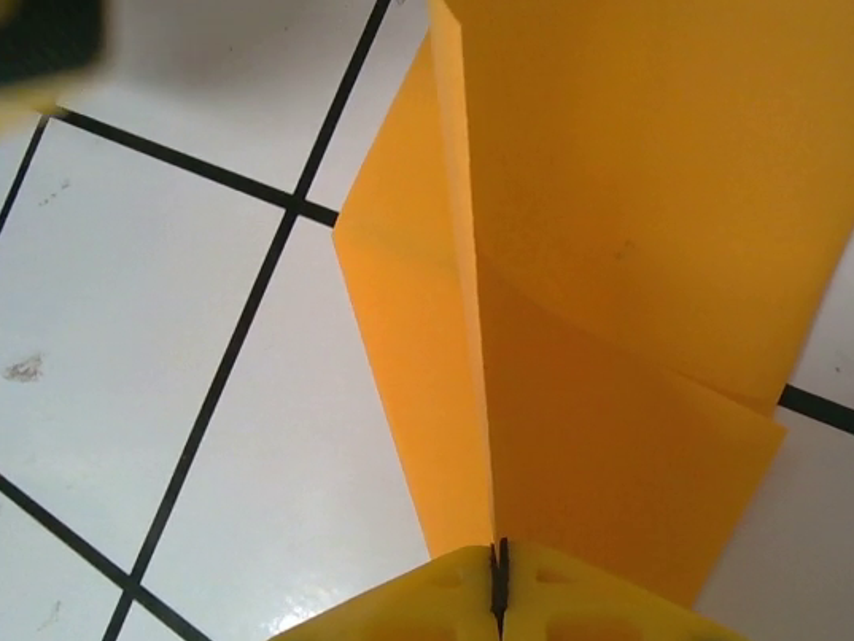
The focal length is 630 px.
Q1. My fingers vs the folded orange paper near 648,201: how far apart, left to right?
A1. Right by 2.8 centimeters

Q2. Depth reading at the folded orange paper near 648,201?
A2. 11.9 centimeters

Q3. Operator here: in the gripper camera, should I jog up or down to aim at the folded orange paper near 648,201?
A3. Up

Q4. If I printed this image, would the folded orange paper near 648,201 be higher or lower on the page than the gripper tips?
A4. Higher

